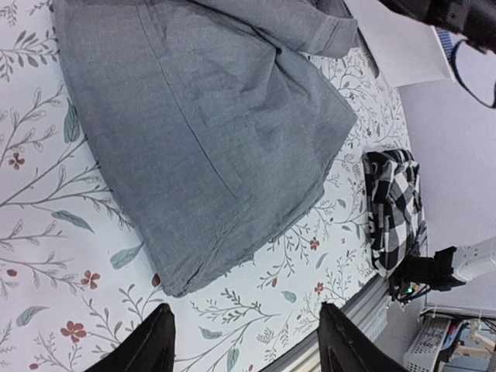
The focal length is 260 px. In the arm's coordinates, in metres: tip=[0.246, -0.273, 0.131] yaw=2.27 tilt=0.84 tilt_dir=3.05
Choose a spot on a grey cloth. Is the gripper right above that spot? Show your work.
Grey cloth: pixel (218, 131)
Where the gripper would land: (146, 262)
Offset right in the image ≈ 0.066 m
Offset up in the image ≈ 0.116 m
Image right, in the arm's axes = (cos(yaw), sin(yaw)) = (cos(2.27), sin(2.27)) = (-0.644, 0.765)
Image up, in the arm's axes = (-sin(yaw), cos(yaw)) = (-0.765, -0.644)
Move = offset right · image right + offset up · image up = 0.066 · (-0.644, 0.765) + 0.116 · (-0.765, -0.644) = (-0.131, -0.024) m
Target = tip + move = (0.246, -0.273) + (-0.131, -0.024) = (0.115, -0.297) m
Distance to move = √((-0.131)² + (-0.024)²) = 0.133 m
Lined up (within 0.02 m)? 0.133 ≥ 0.02, so no
